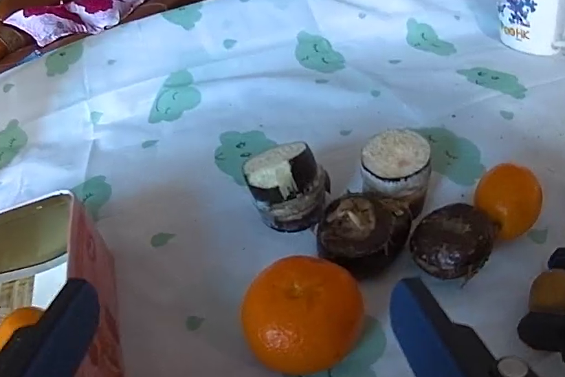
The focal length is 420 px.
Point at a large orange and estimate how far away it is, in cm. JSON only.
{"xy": [302, 314], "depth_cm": 13.8}
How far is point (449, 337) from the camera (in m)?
0.08
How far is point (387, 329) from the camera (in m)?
0.16
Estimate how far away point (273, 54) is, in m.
0.40
